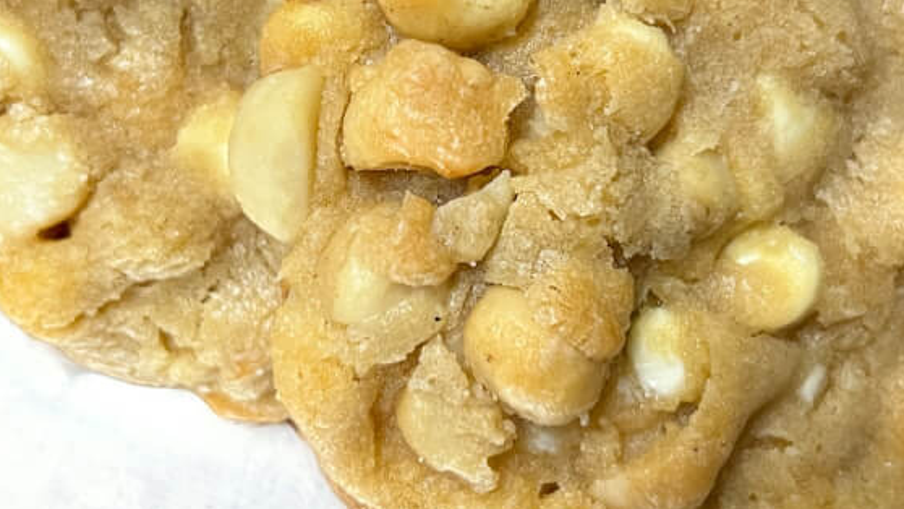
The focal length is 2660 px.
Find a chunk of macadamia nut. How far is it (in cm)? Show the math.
Location: (428, 114)
Opposite edges: (342, 119), (515, 106)
Size in pixels = √((515 - 342)² + (119 - 106)²) = 173 px
Physical size ≈ 1.6 cm
Depth = focal length × physical size / size in pixels = 2660 × 1.6 / 173 = 24.6 cm
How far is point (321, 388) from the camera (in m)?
0.246
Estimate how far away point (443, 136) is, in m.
0.244
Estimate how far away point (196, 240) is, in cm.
25.9
